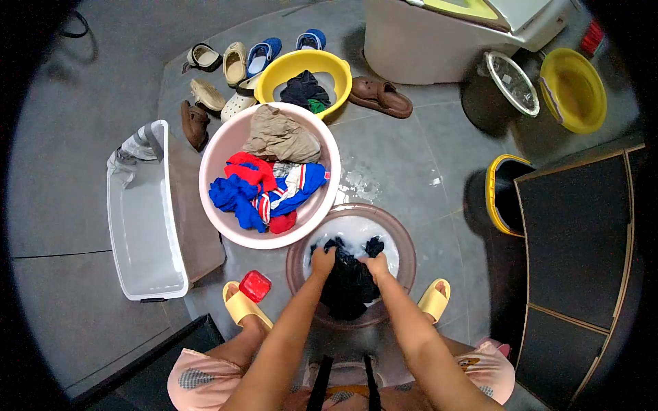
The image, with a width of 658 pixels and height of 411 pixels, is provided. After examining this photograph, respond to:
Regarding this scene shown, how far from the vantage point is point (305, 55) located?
56.7cm

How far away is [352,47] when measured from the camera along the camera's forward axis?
676mm

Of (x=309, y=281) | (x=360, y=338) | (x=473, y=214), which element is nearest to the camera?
(x=309, y=281)

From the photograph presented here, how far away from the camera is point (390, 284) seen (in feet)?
1.46

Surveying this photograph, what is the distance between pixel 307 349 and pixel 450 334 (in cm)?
53.0

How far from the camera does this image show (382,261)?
53.3 cm

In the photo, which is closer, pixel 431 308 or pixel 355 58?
pixel 431 308

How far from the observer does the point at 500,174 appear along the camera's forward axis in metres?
0.68

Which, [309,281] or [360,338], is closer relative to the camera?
[309,281]

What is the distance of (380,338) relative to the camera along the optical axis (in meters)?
0.54

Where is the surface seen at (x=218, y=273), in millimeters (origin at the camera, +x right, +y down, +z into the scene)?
(-383, 229, 635)

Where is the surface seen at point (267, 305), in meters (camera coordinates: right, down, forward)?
(-0.211, 0.338, 0.644)

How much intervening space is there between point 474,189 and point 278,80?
80.0cm

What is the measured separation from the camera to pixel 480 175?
2.085 ft

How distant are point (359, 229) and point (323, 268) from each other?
0.16 meters

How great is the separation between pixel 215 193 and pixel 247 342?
427 millimetres

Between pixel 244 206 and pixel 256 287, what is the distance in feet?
0.95

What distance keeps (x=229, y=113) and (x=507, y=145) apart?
109.0 centimetres

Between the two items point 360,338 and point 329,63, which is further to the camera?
point 329,63

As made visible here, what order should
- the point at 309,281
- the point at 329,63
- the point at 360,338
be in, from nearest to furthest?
the point at 309,281, the point at 360,338, the point at 329,63

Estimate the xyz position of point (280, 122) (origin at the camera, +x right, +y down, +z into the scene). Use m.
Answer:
(-0.126, -0.222, 0.512)

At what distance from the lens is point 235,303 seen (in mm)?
576

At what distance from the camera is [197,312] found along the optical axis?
58.4cm
